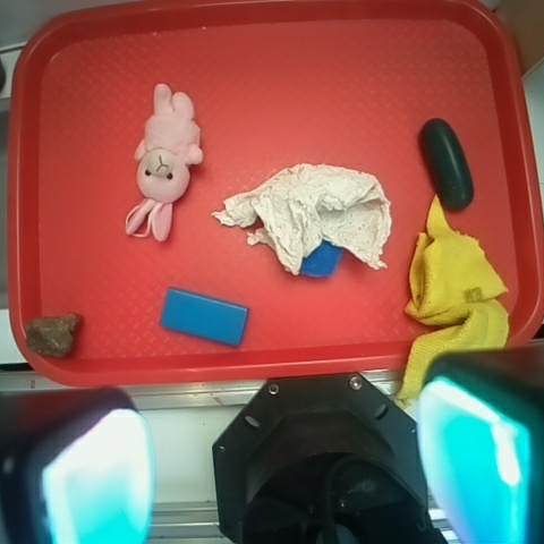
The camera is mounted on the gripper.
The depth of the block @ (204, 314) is 27.3 cm.
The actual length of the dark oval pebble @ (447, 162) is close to 7.3 cm.
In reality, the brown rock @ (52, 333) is 3.5 cm wide.
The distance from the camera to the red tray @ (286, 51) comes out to 29.9 cm.
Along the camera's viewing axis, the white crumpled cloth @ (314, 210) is 25.1 cm out.
